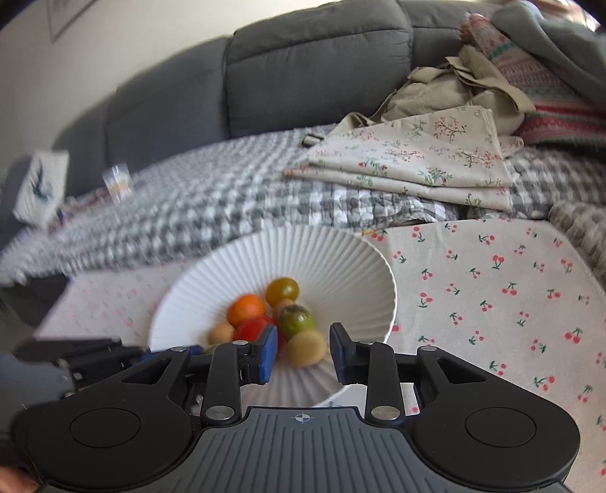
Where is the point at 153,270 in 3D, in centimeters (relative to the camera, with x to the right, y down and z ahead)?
(-23.2, 1.1, 39.0)

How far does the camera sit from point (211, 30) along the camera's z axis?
79.6 centimetres

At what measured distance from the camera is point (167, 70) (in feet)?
2.54

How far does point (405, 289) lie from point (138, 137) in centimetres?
104.9

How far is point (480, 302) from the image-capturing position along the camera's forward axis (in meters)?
0.21

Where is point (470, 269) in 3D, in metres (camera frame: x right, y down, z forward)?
(0.160, 0.006, 0.240)

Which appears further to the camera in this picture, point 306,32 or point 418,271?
point 306,32

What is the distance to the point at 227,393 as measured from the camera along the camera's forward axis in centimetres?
6.5

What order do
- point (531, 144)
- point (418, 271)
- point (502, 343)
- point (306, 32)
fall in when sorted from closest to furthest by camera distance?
point (502, 343) < point (418, 271) < point (531, 144) < point (306, 32)

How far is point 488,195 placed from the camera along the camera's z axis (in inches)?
10.90

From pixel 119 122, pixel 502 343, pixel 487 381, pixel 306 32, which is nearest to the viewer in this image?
pixel 487 381

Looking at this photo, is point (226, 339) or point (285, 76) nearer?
point (226, 339)

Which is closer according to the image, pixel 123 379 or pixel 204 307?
pixel 123 379

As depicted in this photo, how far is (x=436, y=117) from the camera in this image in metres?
0.40

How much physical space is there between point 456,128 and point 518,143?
0.11m

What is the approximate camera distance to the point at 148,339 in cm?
27.5

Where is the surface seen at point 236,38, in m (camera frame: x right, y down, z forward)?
(-0.240, -0.783, 0.741)

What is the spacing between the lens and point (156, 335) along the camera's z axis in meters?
0.22

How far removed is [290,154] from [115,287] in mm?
395

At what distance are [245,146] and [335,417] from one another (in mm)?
721

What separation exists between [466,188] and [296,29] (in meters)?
0.72

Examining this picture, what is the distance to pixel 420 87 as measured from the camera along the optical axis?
19.81 inches

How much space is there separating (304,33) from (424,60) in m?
0.35
